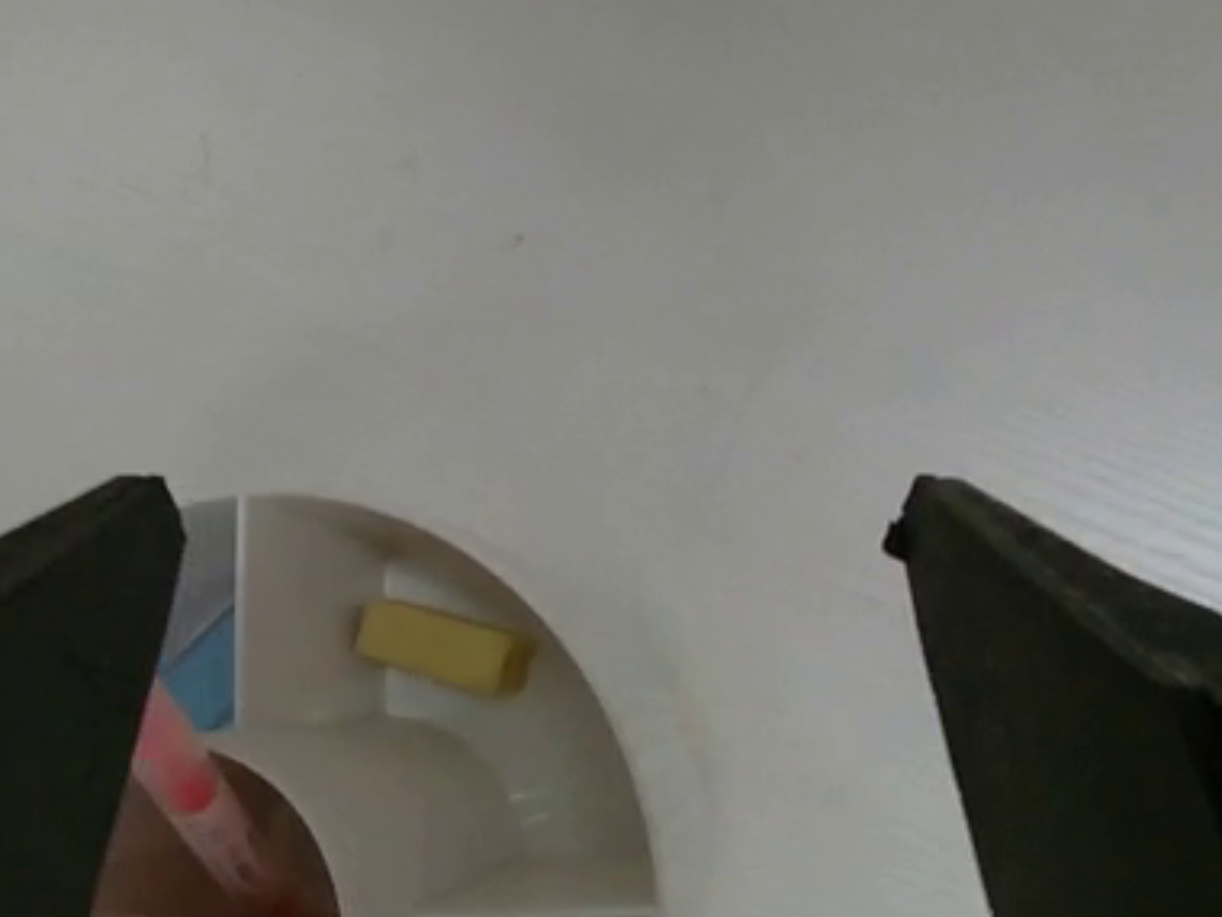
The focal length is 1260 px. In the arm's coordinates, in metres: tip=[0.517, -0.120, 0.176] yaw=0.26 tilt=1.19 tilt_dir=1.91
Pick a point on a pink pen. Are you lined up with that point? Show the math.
Pink pen: pixel (175, 767)
Going straight down, the gripper lands at: (702, 622)
Offset right in the image: about -0.067 m
Offset up in the image: about -0.031 m
Image right, in the arm's axes = (cos(yaw), sin(yaw)) = (cos(0.26), sin(0.26)) = (0.966, 0.257)
Image up, in the arm's axes = (-sin(yaw), cos(yaw)) = (-0.257, 0.966)
Move = offset right * image right + offset up * image up = -0.067 * (0.966, 0.257) + (-0.031) * (-0.257, 0.966) = (-0.057, -0.047) m
Target = tip + move = (0.517, -0.120) + (-0.057, -0.047) = (0.460, -0.167) m
Distance to move = sqrt((-0.057)^2 + (-0.047)^2) = 0.074 m
Lined up (within 0.02 m)? 0.074 >= 0.02, so no
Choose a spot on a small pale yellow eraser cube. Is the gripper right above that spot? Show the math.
Small pale yellow eraser cube: pixel (419, 638)
Going straight down, the gripper lands at: (702, 622)
Offset right in the image: about -0.052 m
Offset up in the image: about -0.006 m
Image right, in the arm's axes = (cos(yaw), sin(yaw)) = (cos(0.26), sin(0.26)) = (0.966, 0.257)
Image up, in the arm's axes = (-sin(yaw), cos(yaw)) = (-0.257, 0.966)
Move = offset right * image right + offset up * image up = -0.052 * (0.966, 0.257) + (-0.006) * (-0.257, 0.966) = (-0.049, -0.019) m
Target = tip + move = (0.517, -0.120) + (-0.049, -0.019) = (0.468, -0.139) m
Distance to move = sqrt((-0.049)^2 + (-0.019)^2) = 0.053 m
Lined up (within 0.02 m)? 0.053 >= 0.02, so no
